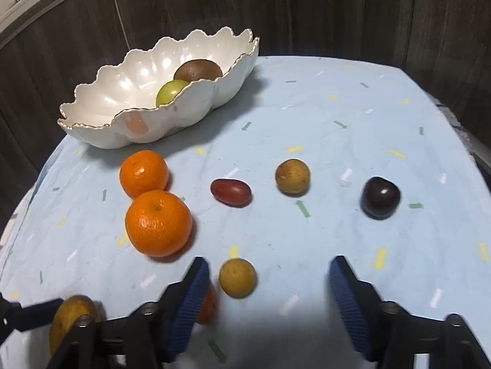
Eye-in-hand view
### Moving the white scalloped bowl located at column 99, row 103 toward the small tan round fruit located at column 238, row 276: is that a move to the left or to the right in this view?
Right

### To get to the red date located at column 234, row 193, must the white scalloped bowl located at column 99, row 103 move right or left in the picture?
Right

### Image question: is the white scalloped bowl located at column 99, row 103 up or down from the small tan round fruit located at column 238, row 276?
Up

